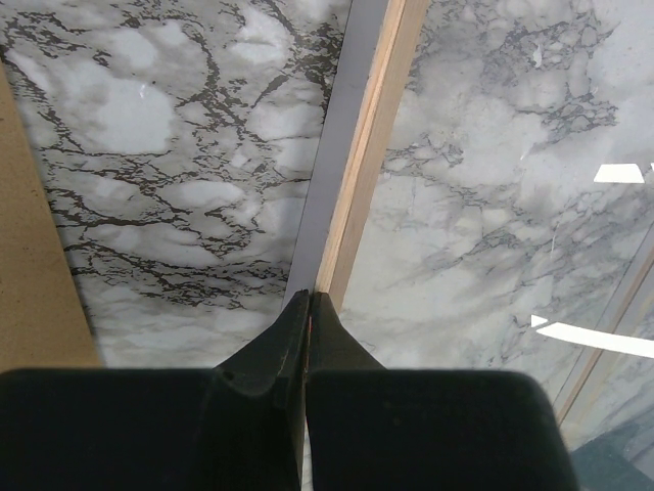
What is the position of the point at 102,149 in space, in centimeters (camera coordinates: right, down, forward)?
(-6.5, -2.9, 11.4)

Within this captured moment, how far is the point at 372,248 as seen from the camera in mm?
181

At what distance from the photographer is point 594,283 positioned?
12.34 inches

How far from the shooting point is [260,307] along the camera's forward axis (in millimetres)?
165

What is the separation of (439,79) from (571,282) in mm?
211

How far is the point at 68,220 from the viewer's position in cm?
11.7

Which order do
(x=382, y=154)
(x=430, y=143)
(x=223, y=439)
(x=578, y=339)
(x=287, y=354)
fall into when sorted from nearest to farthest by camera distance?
(x=223, y=439) → (x=287, y=354) → (x=382, y=154) → (x=430, y=143) → (x=578, y=339)

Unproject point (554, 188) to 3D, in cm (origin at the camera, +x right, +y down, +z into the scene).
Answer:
(13.0, -3.6, 23.1)

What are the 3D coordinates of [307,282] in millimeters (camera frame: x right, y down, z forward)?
(-9, 12, 152)

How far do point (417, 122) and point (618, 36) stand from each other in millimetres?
130

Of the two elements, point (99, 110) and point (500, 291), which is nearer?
point (99, 110)

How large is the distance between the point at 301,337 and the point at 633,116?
0.256 metres

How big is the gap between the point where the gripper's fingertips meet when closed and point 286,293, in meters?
0.020

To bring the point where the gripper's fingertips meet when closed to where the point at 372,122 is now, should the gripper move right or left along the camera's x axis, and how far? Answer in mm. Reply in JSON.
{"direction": "right", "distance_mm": 21}

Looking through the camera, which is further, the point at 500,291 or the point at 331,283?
the point at 500,291

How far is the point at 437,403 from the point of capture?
0.032 meters

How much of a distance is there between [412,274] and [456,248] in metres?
0.029

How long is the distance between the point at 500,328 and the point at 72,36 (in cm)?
27.1

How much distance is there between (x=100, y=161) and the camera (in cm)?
11.5

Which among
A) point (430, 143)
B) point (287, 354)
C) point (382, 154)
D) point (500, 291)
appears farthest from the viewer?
point (500, 291)

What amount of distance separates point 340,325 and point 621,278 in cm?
33.5

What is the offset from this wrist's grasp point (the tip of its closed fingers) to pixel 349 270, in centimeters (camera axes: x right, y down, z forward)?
(1.5, -1.0, 2.3)

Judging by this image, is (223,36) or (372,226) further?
(372,226)

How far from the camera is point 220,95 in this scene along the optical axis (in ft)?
0.403

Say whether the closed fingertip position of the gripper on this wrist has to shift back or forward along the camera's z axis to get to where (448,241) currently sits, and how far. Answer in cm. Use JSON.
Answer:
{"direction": "forward", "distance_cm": 5.5}

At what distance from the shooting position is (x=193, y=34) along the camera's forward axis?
112 mm

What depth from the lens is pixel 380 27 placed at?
0.399 ft
